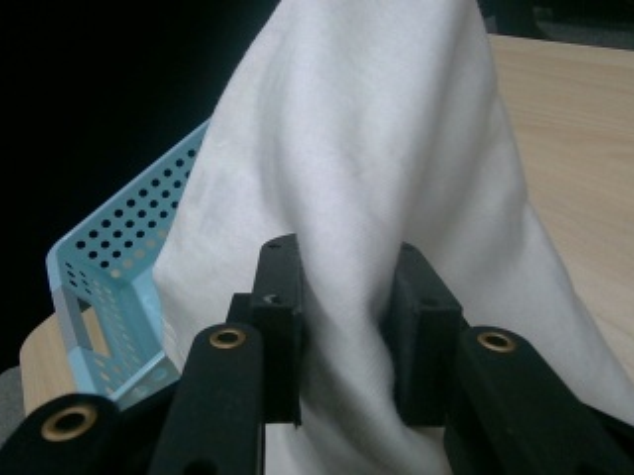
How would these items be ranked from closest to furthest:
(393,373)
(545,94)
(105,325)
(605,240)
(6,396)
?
(393,373), (605,240), (105,325), (545,94), (6,396)

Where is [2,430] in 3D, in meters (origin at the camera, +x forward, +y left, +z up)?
(1.231, 0.943, -0.580)

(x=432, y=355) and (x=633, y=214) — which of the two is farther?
(x=633, y=214)

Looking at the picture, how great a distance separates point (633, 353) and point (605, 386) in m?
0.155

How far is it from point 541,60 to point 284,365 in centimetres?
45.2

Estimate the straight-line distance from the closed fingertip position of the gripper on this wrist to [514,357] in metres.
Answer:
0.056

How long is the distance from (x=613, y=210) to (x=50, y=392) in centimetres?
47.7

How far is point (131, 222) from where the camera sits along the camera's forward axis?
415mm

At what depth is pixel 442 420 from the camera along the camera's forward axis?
0.073 meters

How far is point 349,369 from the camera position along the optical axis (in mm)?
74

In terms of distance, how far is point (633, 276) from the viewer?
26.3 centimetres

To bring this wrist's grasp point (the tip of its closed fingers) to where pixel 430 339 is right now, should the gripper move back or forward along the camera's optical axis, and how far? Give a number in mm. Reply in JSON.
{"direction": "back", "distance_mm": 40}

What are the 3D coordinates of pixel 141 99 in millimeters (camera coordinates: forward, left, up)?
(905, 378, 297)

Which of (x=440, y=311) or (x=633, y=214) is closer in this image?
(x=440, y=311)

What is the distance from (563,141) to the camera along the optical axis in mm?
348

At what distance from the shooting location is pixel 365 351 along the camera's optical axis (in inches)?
2.94

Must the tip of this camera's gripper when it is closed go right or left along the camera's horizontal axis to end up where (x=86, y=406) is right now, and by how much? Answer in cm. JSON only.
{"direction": "left", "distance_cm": 3.3}

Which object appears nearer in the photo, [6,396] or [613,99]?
[613,99]

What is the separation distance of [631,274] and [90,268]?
425 mm

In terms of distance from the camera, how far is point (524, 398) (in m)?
0.055

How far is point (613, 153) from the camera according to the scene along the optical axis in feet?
1.060

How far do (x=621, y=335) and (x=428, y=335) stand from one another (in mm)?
232

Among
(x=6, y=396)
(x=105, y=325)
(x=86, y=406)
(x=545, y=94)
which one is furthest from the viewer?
(x=6, y=396)

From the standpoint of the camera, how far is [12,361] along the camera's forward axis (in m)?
1.139

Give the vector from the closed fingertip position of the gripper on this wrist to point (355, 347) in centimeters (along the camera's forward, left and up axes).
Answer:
(-3.8, -0.4, -1.2)

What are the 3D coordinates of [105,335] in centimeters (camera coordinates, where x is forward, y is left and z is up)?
(32.7, 16.5, -7.7)

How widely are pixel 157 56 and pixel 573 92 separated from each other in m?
0.786
